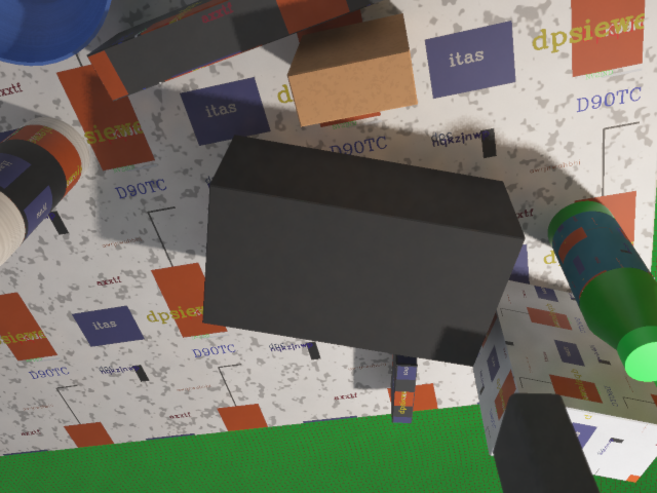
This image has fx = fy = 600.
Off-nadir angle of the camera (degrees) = 33
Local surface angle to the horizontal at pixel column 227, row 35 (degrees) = 0
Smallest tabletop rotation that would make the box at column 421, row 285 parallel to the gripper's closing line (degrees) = 8
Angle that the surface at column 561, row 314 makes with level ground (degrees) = 90
